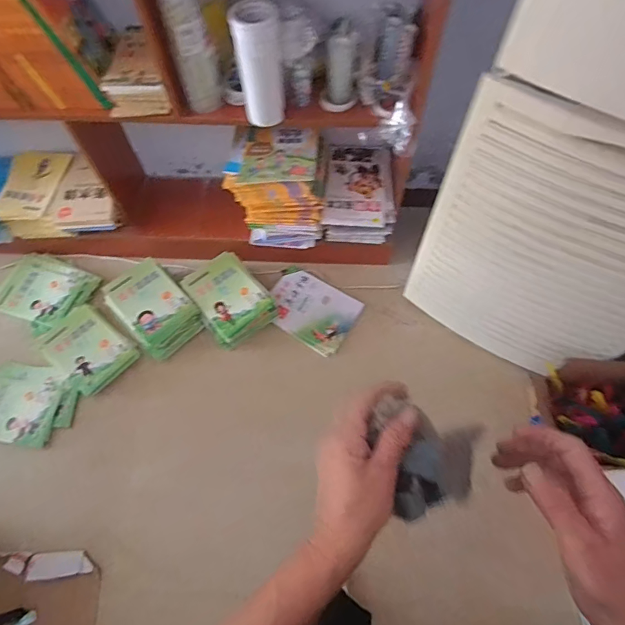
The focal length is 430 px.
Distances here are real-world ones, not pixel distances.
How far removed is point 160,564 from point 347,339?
905 mm

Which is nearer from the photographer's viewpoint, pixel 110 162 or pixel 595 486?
pixel 595 486

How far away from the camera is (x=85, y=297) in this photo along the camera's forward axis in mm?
1530

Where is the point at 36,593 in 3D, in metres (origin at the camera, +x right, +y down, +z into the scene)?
(-0.742, 0.754, 1.165)

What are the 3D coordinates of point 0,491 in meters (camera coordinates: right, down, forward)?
(-0.907, 0.522, 1.263)

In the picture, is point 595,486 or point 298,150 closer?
point 595,486

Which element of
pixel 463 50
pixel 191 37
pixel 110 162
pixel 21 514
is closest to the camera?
pixel 191 37

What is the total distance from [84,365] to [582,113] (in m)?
1.483

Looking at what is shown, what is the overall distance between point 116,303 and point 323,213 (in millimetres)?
761

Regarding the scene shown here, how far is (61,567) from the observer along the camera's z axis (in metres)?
1.204

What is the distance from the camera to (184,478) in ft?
4.545

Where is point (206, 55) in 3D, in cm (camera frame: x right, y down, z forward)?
(-25.2, -61.0, 102.8)

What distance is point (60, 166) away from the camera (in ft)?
5.085

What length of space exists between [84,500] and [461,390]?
1.258m

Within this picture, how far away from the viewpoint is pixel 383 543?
1.291 metres

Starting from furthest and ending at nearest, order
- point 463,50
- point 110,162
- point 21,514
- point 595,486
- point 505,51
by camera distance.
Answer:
point 110,162
point 463,50
point 21,514
point 505,51
point 595,486

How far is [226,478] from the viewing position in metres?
1.426

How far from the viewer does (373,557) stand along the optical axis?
1285 millimetres

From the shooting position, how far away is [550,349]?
4.308 ft

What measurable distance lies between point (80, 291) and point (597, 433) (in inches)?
67.57

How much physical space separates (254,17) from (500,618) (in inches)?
62.79

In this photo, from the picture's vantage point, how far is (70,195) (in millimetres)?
1466

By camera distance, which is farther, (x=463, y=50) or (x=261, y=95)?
(x=463, y=50)
